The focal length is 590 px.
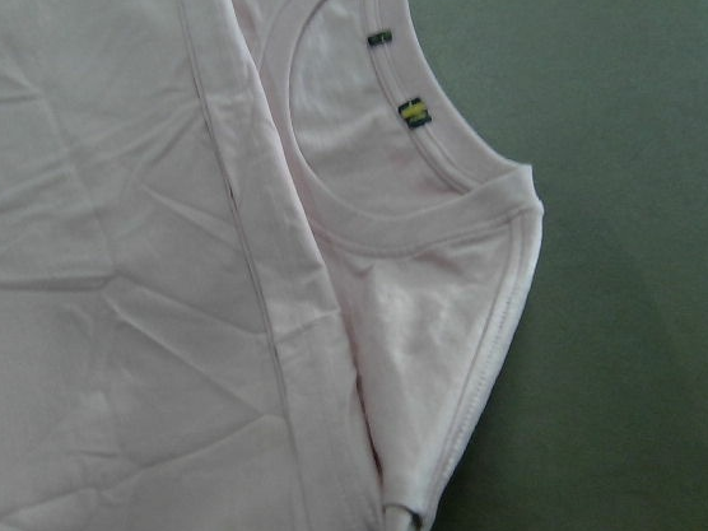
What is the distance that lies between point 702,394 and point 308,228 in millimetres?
172

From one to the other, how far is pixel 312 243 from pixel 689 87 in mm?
189

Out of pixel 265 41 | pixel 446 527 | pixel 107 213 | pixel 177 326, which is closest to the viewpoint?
pixel 446 527

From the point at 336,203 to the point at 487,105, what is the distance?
0.282 feet

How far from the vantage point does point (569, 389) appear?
0.238m

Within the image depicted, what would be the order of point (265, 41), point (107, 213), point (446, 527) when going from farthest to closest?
point (265, 41)
point (107, 213)
point (446, 527)

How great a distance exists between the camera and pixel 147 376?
0.249 metres

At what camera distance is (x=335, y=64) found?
0.294 meters

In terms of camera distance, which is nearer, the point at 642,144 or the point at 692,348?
the point at 692,348

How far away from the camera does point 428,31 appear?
29.6 centimetres

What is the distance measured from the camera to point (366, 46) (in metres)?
0.296

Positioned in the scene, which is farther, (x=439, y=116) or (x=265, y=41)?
(x=265, y=41)

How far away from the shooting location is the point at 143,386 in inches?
9.77

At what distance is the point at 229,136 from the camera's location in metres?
0.285

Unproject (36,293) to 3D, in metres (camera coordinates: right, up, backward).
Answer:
(-0.146, -0.013, -0.266)

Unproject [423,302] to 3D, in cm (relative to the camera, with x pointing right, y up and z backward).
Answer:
(2.9, -1.5, -24.7)

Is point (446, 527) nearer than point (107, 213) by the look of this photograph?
Yes

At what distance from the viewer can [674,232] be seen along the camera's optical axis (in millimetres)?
255

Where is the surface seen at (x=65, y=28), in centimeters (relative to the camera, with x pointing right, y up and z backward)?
(-15.7, 12.9, -31.5)

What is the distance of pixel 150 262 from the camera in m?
0.266

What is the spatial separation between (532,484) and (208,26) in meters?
0.267

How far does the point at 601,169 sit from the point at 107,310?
0.753 feet

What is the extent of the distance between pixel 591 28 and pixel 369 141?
12.3 centimetres
